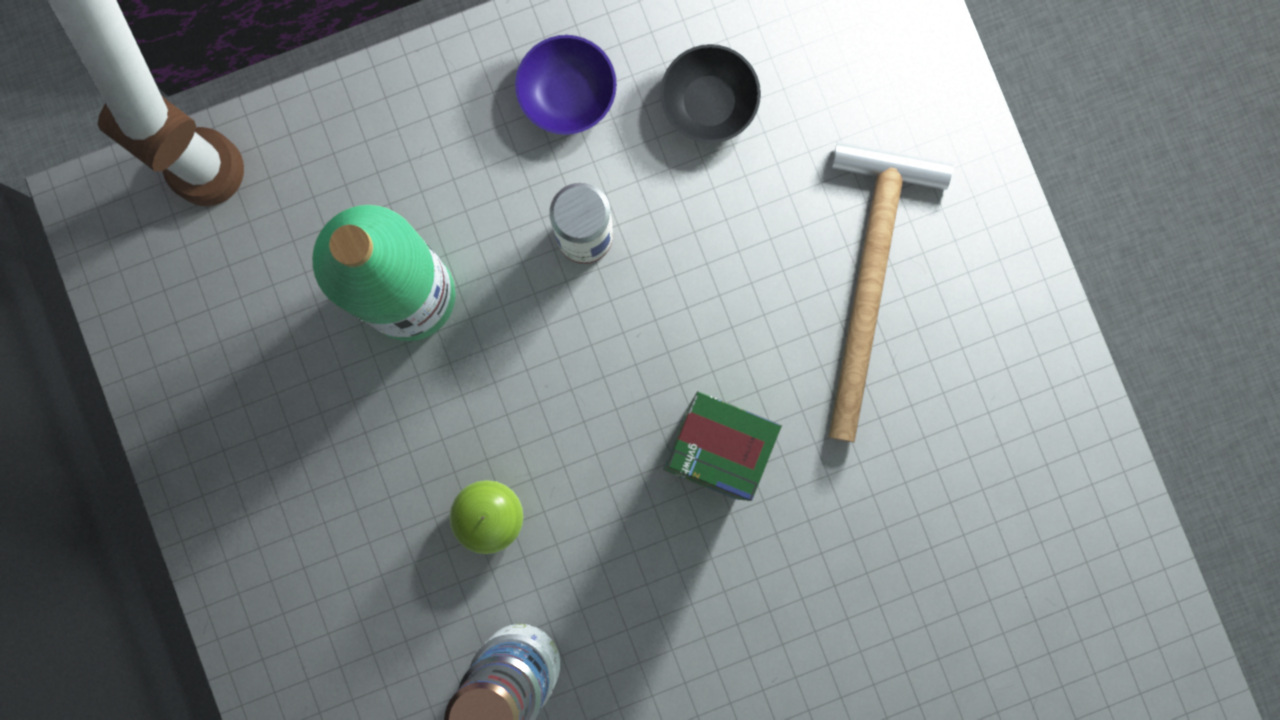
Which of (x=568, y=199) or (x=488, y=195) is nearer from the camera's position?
(x=568, y=199)

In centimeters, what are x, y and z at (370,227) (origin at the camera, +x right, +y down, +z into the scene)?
(-20.8, -10.2, 123.5)

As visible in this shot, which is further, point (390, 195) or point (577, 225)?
point (390, 195)

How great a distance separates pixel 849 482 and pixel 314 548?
0.50 meters

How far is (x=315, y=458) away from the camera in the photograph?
1.50 metres

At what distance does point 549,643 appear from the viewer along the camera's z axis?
1441 millimetres

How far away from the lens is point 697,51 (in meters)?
1.50

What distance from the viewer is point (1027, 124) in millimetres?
2415

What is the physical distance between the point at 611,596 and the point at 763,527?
155 millimetres

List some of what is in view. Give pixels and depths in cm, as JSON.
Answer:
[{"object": "bottle", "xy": [383, 273], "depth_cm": 124.0}, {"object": "can", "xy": [581, 222], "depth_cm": 137.9}]

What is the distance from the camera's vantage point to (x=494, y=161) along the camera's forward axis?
1519 millimetres

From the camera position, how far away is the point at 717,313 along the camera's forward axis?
1.51m

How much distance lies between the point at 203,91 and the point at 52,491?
118.8 centimetres

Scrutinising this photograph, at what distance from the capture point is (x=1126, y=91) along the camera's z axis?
241.9 cm

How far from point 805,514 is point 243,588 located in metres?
0.53

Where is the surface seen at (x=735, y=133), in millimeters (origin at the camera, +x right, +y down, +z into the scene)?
(89, -211, 1488)

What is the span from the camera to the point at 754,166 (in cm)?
151.9
